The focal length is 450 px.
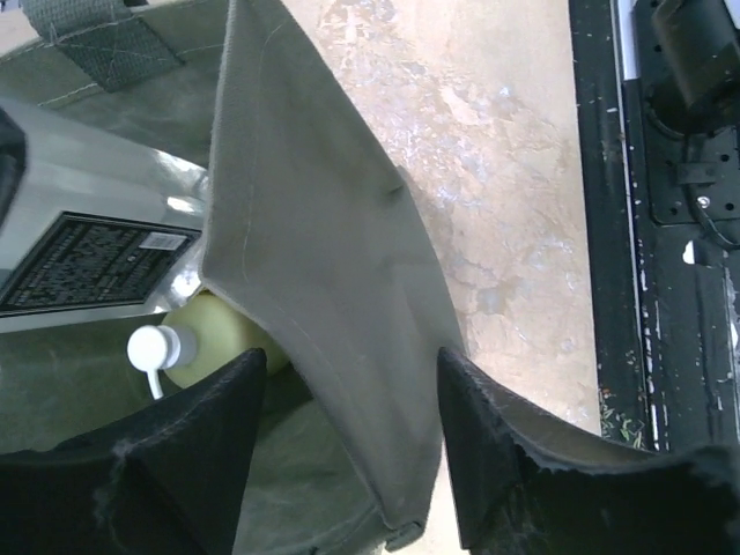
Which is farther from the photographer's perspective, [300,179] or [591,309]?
[591,309]

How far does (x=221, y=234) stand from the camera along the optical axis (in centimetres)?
14.5

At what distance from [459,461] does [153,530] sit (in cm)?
7.4

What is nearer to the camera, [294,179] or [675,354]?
[294,179]

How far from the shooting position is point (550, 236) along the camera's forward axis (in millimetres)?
400

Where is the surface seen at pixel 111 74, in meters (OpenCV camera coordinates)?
(-0.109, -0.085, 0.184)

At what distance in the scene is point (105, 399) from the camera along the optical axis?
311 mm

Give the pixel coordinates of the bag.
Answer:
[324,266]

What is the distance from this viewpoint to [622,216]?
15.30 inches

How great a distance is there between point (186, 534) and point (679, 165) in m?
0.433

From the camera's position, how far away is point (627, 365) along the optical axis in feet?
1.247

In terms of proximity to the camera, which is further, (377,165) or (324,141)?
(377,165)

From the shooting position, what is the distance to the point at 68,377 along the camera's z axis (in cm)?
28.6

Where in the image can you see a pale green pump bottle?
(217, 335)

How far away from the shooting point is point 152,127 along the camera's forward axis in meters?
0.225

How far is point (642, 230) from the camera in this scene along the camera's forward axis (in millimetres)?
381

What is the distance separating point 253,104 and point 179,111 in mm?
77

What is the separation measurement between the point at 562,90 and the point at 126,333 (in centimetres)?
42.6

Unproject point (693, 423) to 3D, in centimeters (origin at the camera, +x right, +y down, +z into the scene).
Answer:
(25.7, 11.5, 36.0)
